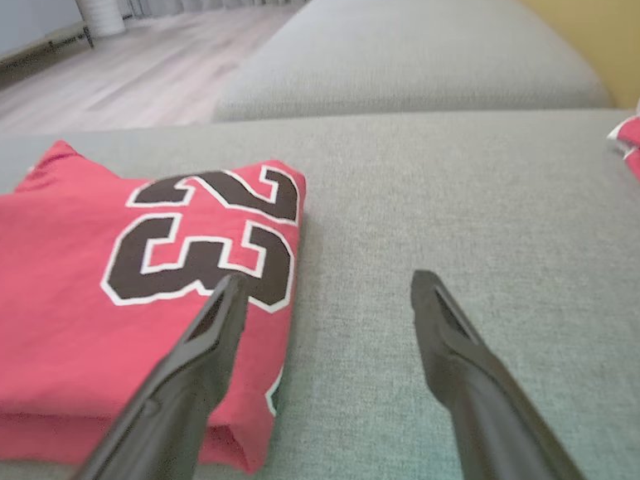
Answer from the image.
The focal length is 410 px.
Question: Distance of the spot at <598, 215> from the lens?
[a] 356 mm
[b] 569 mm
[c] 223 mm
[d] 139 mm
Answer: [c]

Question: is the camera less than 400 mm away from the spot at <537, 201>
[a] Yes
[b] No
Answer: [a]

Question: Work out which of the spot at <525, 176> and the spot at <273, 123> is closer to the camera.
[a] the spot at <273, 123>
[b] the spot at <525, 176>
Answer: [b]

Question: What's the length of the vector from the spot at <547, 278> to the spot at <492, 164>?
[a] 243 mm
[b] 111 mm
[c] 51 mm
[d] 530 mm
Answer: [b]

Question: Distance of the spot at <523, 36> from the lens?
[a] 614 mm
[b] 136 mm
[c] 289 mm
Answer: [a]

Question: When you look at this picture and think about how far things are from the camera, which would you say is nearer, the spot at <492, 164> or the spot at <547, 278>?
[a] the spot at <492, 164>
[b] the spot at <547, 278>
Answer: [b]

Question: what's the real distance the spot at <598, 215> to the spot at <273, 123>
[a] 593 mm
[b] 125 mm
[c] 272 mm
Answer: [c]

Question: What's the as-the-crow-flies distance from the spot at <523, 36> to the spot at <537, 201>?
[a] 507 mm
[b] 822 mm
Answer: [a]

